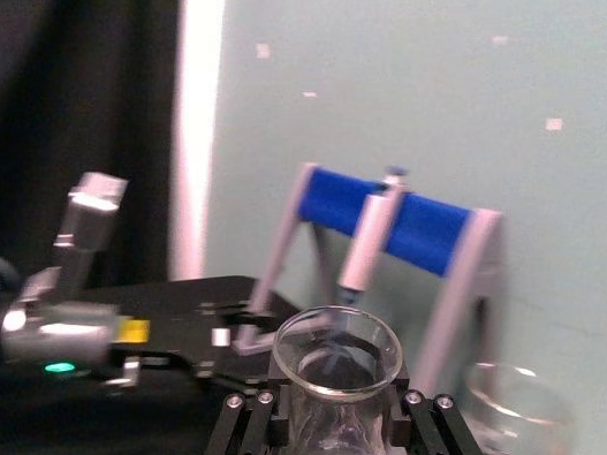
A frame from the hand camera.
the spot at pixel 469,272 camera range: 401 mm
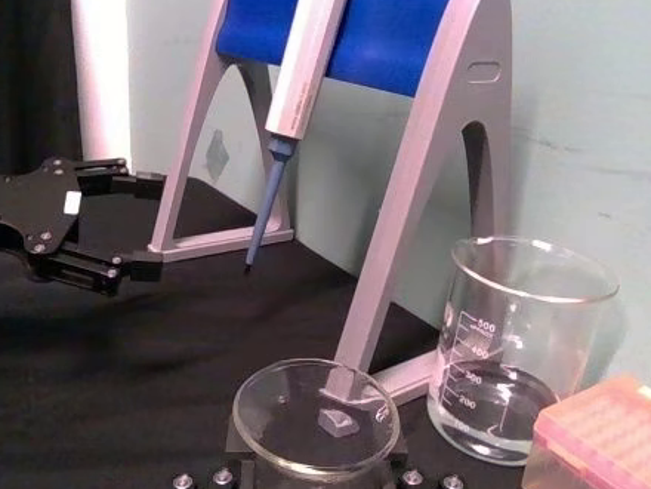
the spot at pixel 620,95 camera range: 364 mm
